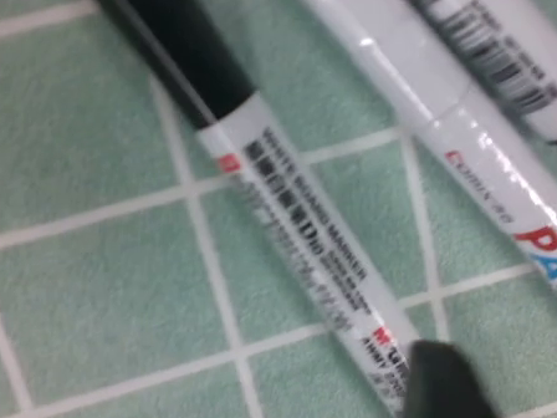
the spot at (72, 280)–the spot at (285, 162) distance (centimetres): 5.1
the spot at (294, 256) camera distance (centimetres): 15.1
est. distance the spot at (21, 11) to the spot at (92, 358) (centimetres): 7.1
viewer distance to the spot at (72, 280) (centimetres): 15.5
